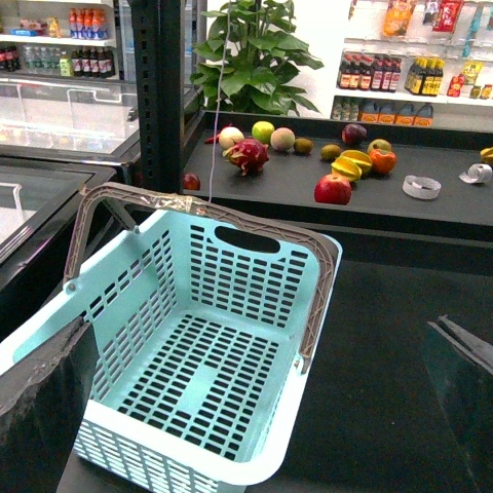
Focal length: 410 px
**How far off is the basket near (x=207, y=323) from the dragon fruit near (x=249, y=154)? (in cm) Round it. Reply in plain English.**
Approximately 68 cm.

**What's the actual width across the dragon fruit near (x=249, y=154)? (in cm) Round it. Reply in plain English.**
Around 10 cm across.

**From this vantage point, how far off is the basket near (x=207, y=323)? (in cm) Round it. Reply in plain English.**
It's roughly 70 cm from the lens.

